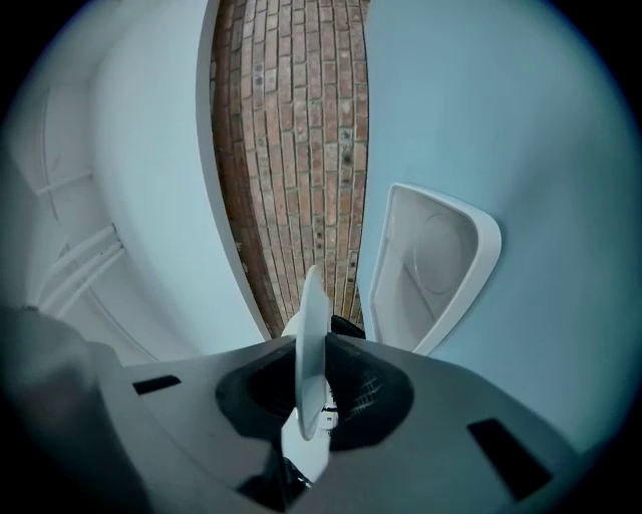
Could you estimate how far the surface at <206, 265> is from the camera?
75.4 centimeters

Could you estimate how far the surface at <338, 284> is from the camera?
89.3 centimeters

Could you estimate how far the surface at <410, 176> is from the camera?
23.3 centimeters

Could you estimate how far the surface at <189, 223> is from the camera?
62.1 centimeters

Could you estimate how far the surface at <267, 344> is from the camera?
8.0 centimeters

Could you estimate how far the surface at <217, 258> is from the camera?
71.6 centimeters

